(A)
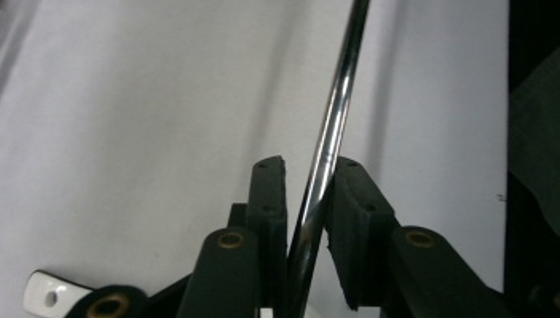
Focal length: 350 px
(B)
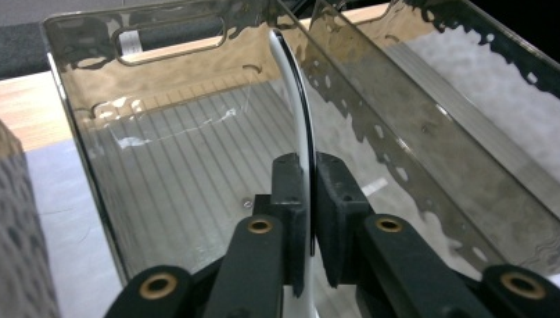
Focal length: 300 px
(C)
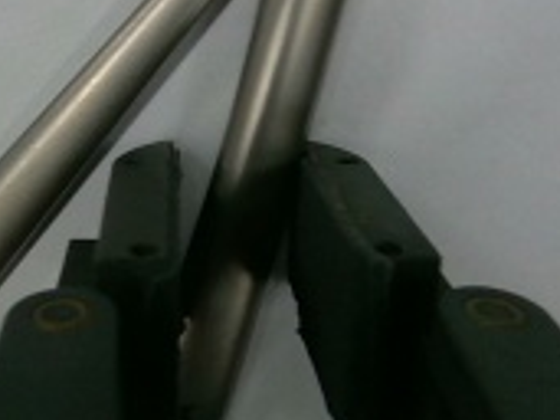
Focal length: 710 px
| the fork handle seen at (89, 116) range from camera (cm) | 10.0 |
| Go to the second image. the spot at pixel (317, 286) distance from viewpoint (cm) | 19.2 |
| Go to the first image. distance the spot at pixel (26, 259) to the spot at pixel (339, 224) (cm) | 14.9 |
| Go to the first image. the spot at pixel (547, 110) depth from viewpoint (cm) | 21.5 |
